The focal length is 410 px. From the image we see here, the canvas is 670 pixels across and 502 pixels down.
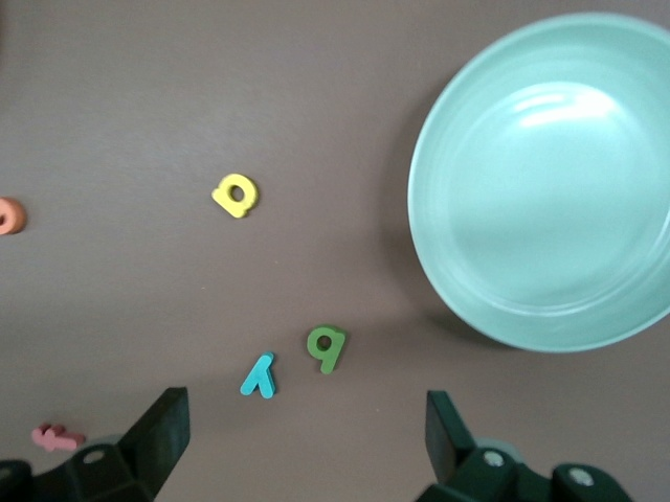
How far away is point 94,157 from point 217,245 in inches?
3.94

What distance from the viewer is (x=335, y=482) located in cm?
30.7

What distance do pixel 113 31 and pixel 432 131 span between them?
8.33 inches

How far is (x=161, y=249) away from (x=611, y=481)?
268mm

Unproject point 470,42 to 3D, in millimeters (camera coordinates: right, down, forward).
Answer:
(83, -132, 252)

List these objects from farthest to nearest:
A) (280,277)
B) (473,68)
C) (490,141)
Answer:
(280,277) → (490,141) → (473,68)

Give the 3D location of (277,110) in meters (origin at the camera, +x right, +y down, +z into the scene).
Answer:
(-0.039, -0.092, 0.262)

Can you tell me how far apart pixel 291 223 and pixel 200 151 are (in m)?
0.077

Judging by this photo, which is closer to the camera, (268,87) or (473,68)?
(473,68)

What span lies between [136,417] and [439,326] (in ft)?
0.768

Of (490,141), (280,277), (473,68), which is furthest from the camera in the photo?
(280,277)

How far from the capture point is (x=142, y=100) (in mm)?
263

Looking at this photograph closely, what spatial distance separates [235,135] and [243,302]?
0.114 m

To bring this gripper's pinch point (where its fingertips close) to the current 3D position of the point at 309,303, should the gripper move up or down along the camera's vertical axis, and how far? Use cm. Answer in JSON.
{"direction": "up", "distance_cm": 2.4}

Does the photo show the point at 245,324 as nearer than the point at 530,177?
No

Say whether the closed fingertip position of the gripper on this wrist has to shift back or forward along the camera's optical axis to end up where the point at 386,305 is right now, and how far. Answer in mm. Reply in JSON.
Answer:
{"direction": "forward", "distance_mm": 118}

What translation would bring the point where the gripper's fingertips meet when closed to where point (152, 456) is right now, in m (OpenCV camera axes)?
(-0.045, 0.001, -0.044)

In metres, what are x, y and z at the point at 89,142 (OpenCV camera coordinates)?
(-0.166, -0.073, 0.268)

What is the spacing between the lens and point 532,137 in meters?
0.256

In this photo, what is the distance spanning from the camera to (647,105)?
246 mm

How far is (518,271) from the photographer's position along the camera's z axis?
0.272m

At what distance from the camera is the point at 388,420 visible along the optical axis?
0.297 m

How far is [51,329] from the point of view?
0.291m

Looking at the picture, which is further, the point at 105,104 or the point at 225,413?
the point at 225,413

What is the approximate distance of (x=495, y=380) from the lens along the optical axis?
11.41 inches

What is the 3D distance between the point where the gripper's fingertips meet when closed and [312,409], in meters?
0.145

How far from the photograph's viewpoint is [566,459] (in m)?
0.299
